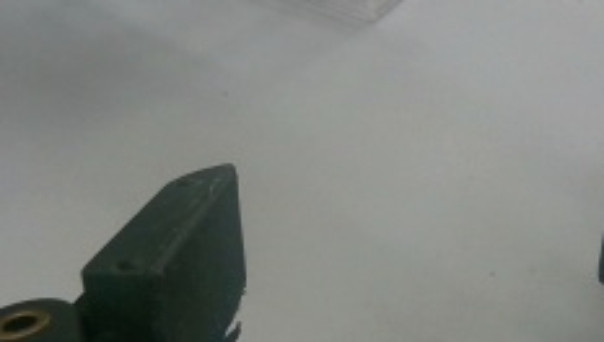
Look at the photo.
Which is at a greater distance from the camera, the spot at (289, 123) or the spot at (1, 27)? Reply in plain English.
Answer:
Between the spot at (289, 123) and the spot at (1, 27), the more distant from the lens is the spot at (1, 27).
Which is at a greater distance from the camera, the spot at (511, 177) or the spot at (377, 125)? Reply in plain English.
Answer:
Between the spot at (511, 177) and the spot at (377, 125), the more distant from the lens is the spot at (377, 125).
Which is at a greater distance from the camera, the spot at (361, 332) or the spot at (431, 81)? Reply in plain English.
Answer:
Between the spot at (361, 332) and the spot at (431, 81), the more distant from the lens is the spot at (431, 81).
